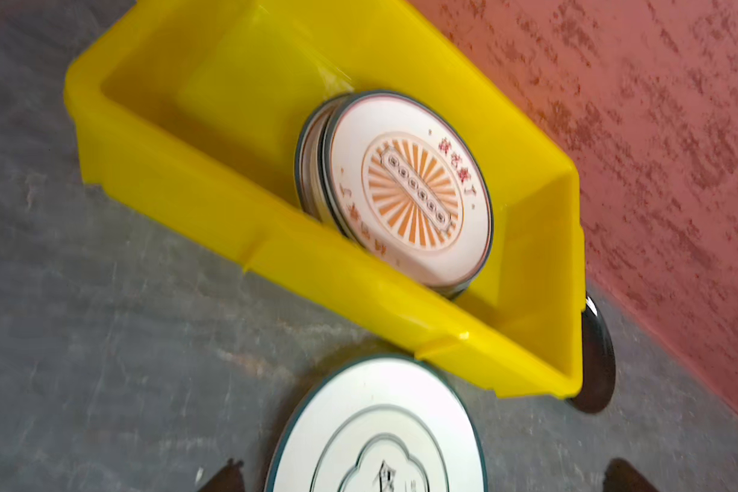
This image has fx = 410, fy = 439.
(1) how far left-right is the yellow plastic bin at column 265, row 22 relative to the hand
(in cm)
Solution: Best guess: 13.8 cm to the left.
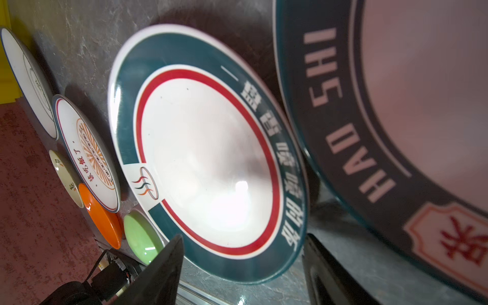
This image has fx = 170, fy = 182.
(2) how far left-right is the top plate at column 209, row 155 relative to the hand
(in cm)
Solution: Best guess: 2.1 cm to the left.
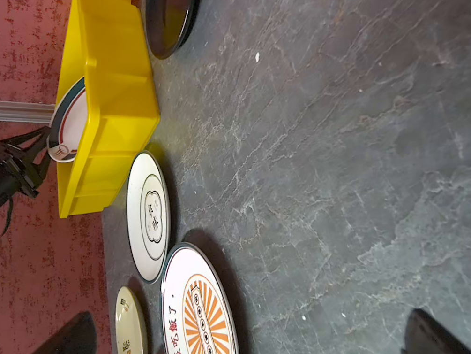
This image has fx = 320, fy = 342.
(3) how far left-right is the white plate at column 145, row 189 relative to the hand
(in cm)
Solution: Best guess: 15.1 cm to the left.
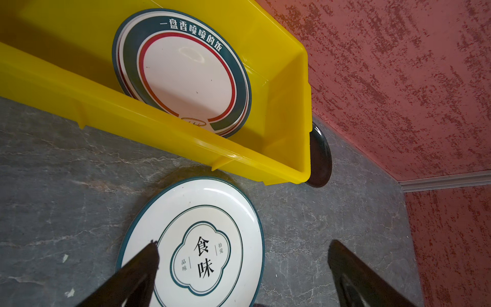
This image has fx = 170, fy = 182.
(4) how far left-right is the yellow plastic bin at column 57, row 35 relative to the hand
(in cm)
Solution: Best guess: 21.1 cm to the left.
